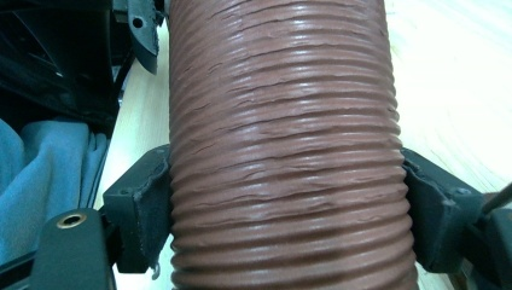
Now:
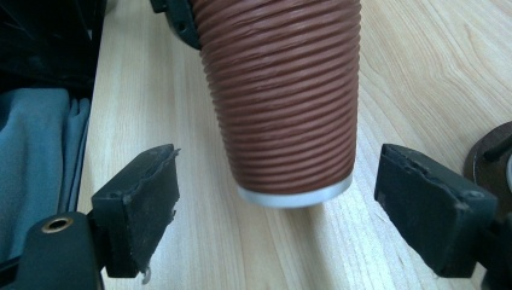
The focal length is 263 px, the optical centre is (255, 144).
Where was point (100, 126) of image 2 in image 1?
[117, 162]
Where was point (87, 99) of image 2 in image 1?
[104, 135]
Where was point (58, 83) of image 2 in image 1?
[80, 118]
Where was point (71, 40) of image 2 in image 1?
[97, 80]
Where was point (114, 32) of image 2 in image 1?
[138, 77]
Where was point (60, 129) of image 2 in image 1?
[81, 162]
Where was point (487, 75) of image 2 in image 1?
[464, 147]
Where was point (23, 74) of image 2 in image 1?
[52, 108]
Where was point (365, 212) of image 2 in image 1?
hidden
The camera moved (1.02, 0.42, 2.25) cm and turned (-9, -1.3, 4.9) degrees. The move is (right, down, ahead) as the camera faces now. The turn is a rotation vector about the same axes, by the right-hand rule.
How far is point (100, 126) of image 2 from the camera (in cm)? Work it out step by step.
In image 1: (117, 162)
Lens distortion: small
With the camera's turn undone = (117, 162) rotated by (9, 1.3, -4.9) degrees = (125, 132)
Disparity in x = 125 - 100 = 25 px
Pixels from centre = 125 - 255 = -130 px
Depth = (focal length · move right - pixels from centre · move ahead) / disparity = (263 · 1.02 - (-130) · 2.25) / 25 = (268.26 - (-292.5)) / 25 = 560.76 / 25 = 22.4 cm
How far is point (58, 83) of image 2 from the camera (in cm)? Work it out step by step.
In image 1: (80, 118)
Lens distortion: small
With the camera's turn undone = (80, 118) rotated by (9, 1.3, -4.9) degrees = (81, 91)
Disparity in x = 81 - 58 = 23 px
Pixels from centre = 81 - 255 = -174 px
Depth = (focal length · move right - pixels from centre · move ahead) / disparity = (263 · 1.02 - (-174) · 2.25) / 23 = (268.26 - (-391.5)) / 23 = 659.76 / 23 = 28.7 cm
